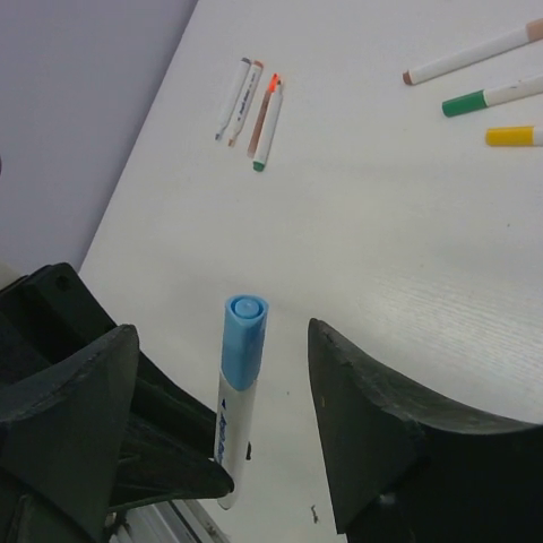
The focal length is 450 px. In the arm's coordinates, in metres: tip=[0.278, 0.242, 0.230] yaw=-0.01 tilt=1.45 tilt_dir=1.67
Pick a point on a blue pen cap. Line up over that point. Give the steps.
Blue pen cap: at (247, 311)
Spot straight below the gripper: (459, 422)
Gap right in the picture ≈ 0.025 m (measured in the arm's xy plane; from this camera angle, the point appears left of the landing spot)
Gap up in the picture ≈ -0.006 m (measured in the arm's xy plane; from this camera angle, the point appears above the landing spot)
Picture right, in the arm's axes = (cos(yaw), sin(yaw)) = (cos(-0.01), sin(-0.01)) = (1.000, -0.010)
Picture up, in the arm's axes = (-sin(yaw), cos(yaw)) = (0.010, 1.000)
Move = gap right × picture right + gap up × picture up = 0.025 × (1.000, -0.010) + (-0.006) × (0.010, 1.000) = (0.025, -0.006) m
Target = tip + move = (0.278, 0.242) + (0.025, -0.006) = (0.303, 0.236) m
Length of the move = √(0.025² + (-0.006)²) = 0.026 m
Lined up before the move (within 0.02 m)? 0.026 ≥ 0.02, so no
